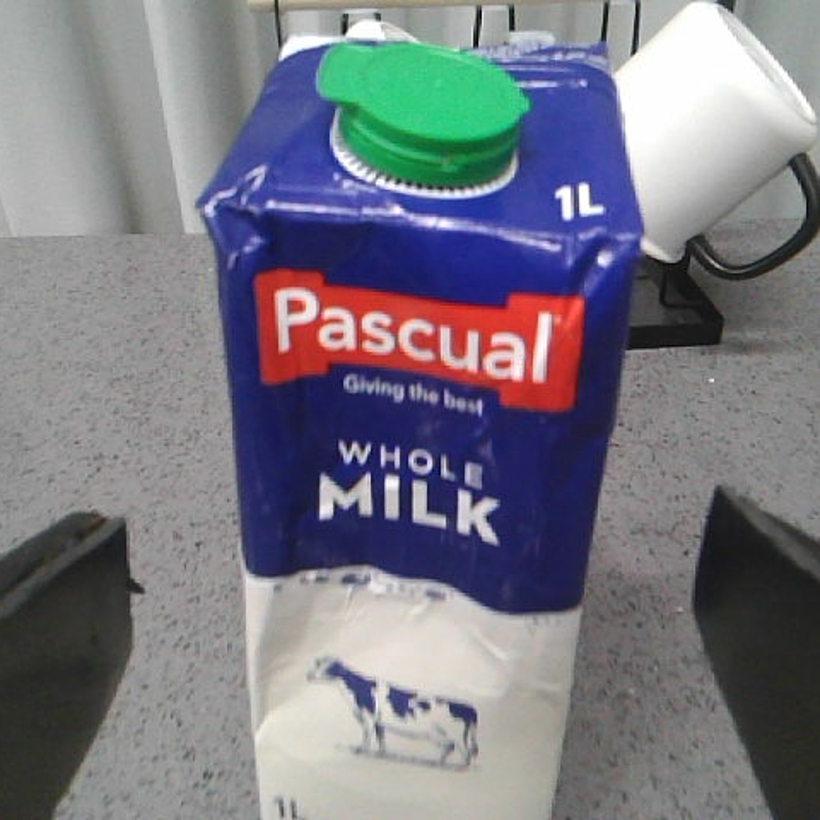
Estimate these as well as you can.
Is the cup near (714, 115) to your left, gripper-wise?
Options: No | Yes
No
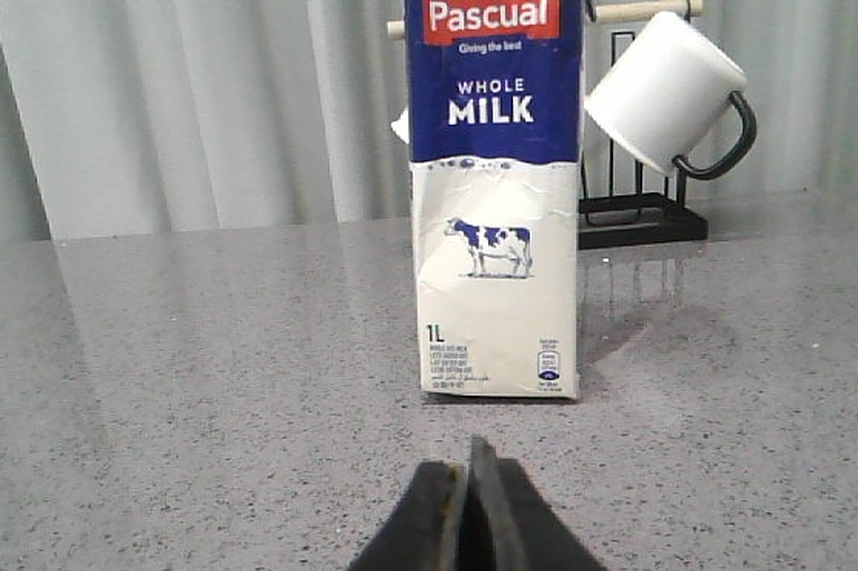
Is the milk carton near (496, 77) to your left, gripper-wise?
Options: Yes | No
No
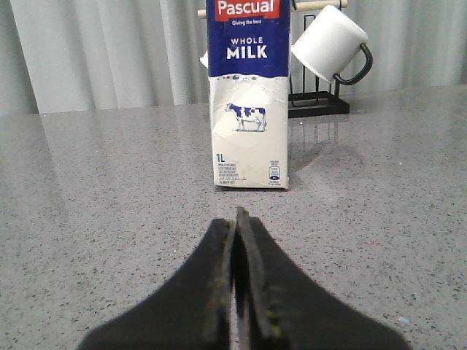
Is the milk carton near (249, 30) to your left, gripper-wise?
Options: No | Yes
No
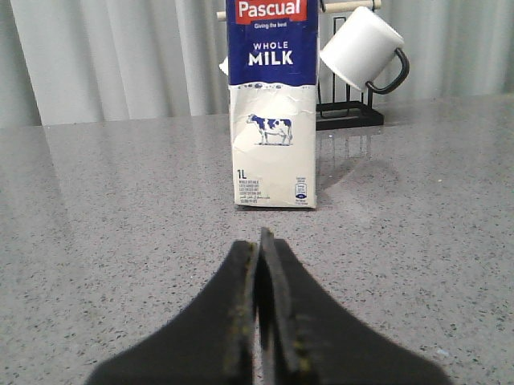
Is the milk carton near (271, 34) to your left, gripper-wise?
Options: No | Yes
No
